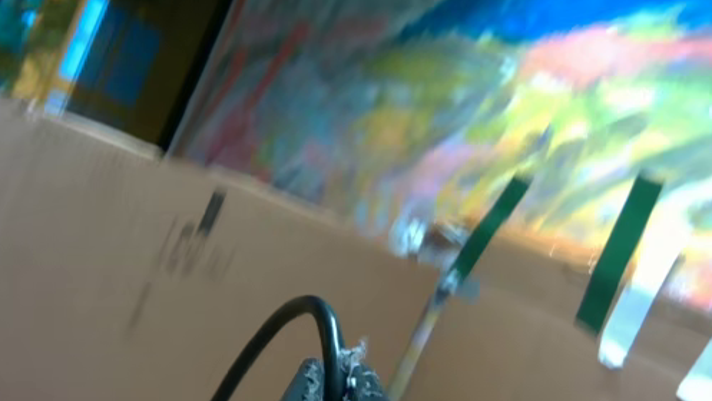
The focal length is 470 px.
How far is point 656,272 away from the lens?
32.93 inches

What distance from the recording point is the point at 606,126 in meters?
0.984

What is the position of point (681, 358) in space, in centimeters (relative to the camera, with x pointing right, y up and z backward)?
(54.8, -26.7, -78.0)

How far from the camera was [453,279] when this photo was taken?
1088 millimetres

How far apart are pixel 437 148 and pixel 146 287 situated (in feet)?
2.778

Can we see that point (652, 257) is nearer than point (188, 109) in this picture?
Yes

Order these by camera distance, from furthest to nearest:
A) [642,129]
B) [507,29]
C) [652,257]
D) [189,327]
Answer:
[507,29] > [642,129] > [652,257] > [189,327]

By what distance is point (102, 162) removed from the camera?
1.719 ft

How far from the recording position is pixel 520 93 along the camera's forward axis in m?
1.137

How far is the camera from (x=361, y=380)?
8.1cm

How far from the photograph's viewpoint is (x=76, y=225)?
0.522 m

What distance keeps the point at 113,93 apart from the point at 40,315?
1.873 m

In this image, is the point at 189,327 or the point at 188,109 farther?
the point at 188,109

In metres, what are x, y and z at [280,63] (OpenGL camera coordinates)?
(-0.299, 0.536, -1.843)

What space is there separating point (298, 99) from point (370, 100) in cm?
35.2

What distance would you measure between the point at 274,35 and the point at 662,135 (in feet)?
4.884

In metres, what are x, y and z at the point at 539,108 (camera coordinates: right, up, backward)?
(0.424, 0.213, -1.095)

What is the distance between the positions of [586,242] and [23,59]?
2215 mm

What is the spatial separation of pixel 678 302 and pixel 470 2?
924 mm

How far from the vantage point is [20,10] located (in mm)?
1893

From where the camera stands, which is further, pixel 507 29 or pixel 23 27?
pixel 23 27

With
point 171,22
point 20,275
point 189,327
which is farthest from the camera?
point 171,22

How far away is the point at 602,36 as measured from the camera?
41.38 inches
